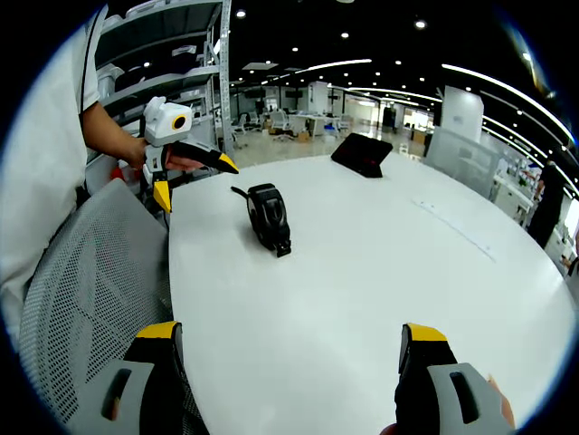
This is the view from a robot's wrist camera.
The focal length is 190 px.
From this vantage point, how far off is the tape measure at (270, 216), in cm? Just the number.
26.6
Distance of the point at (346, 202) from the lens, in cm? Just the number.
41.9
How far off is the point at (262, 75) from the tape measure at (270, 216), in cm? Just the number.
614.9
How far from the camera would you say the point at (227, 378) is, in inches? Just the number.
5.5
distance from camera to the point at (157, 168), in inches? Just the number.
8.7
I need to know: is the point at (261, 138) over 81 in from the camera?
Yes.
